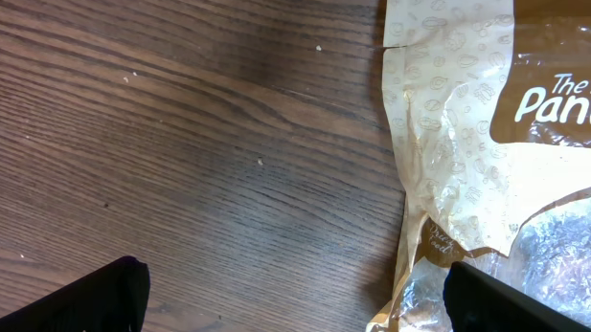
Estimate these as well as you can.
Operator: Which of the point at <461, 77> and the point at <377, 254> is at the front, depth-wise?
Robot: the point at <461, 77>
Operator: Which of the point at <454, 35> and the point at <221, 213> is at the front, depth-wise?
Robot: the point at <454, 35>
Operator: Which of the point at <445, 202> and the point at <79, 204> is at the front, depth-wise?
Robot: the point at <445, 202>
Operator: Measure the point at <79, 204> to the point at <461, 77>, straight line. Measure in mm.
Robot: about 217 mm
